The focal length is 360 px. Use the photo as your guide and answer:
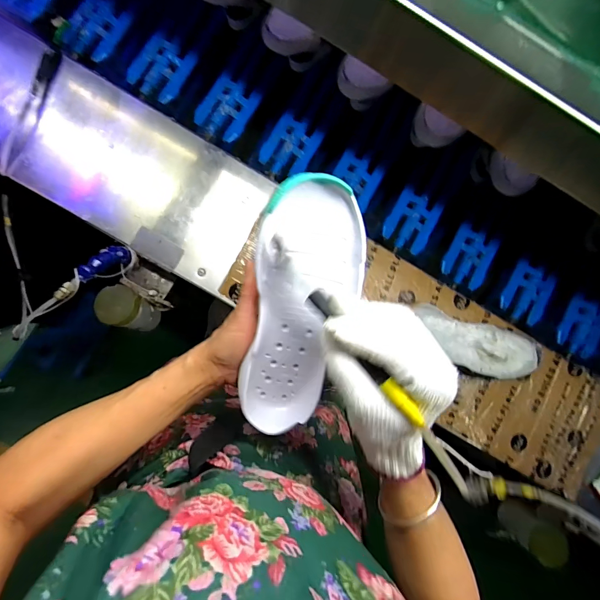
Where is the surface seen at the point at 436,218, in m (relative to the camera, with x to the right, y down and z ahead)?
(0.277, -0.165, 0.722)

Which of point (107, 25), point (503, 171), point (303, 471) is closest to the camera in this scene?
point (303, 471)

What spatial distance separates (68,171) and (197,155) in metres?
0.222

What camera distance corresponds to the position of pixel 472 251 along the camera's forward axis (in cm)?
72.5

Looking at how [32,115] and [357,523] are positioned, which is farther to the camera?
[32,115]

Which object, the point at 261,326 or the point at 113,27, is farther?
the point at 113,27

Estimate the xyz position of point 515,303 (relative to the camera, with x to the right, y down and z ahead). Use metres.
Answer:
(0.455, 0.006, 0.750)

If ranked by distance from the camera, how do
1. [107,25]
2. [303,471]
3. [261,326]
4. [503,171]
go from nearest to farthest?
[261,326] → [303,471] → [503,171] → [107,25]

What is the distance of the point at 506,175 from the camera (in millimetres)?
594

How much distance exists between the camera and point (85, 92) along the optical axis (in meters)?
0.625

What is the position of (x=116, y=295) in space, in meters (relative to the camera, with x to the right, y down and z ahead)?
(-0.328, -0.008, 0.636)

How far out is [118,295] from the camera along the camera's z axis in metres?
0.635

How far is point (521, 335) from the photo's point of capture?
671 mm

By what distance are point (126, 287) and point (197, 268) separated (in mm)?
133

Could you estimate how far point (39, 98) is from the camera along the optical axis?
0.619 metres

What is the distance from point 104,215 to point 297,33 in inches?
17.31

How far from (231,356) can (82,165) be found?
51.4cm

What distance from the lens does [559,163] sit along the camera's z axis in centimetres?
72.3

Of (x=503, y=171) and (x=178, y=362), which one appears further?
(x=503, y=171)

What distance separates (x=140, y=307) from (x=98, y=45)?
1.635 ft

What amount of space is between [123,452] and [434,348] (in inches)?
11.51

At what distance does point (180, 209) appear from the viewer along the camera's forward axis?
2.126ft

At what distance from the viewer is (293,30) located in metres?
0.559
